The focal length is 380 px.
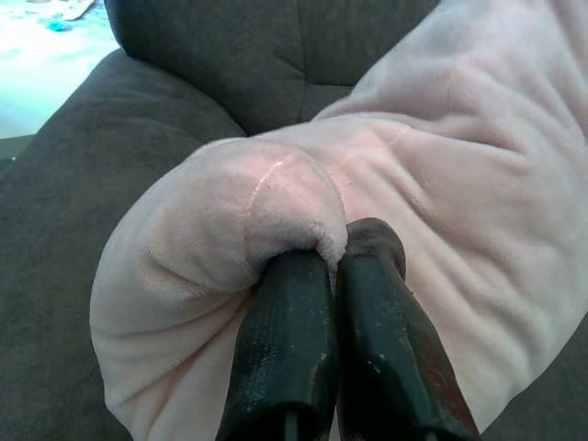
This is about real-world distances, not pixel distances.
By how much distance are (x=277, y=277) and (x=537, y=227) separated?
0.337ft

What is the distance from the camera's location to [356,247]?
3.05 inches

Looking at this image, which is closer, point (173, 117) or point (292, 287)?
point (292, 287)

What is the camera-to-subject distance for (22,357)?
0.834ft

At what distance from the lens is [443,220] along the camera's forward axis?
0.122 m

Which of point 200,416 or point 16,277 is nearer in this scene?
point 200,416

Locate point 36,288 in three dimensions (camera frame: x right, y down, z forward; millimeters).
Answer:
(-207, 57, 288)

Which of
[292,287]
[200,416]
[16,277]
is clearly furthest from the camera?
[16,277]

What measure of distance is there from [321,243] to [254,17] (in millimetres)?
550

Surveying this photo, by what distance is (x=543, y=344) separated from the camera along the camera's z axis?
5.01 inches

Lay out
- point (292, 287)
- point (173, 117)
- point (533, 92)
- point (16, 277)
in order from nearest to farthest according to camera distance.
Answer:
point (292, 287) < point (533, 92) < point (16, 277) < point (173, 117)

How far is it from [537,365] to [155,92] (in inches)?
21.69

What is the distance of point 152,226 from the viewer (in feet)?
0.278

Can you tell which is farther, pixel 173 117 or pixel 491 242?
pixel 173 117

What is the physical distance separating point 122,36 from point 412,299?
0.622 m

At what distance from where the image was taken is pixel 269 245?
0.237 feet

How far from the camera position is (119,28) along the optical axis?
541 mm

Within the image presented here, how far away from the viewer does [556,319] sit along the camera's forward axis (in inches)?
5.12

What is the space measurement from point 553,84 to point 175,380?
17.5 cm

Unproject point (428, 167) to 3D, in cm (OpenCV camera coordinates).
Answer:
(4.3, -1.6, 12.5)

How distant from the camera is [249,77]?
566 millimetres

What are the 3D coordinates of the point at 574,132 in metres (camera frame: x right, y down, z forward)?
(0.105, -0.032, 0.141)

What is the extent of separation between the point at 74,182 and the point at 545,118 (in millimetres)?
397
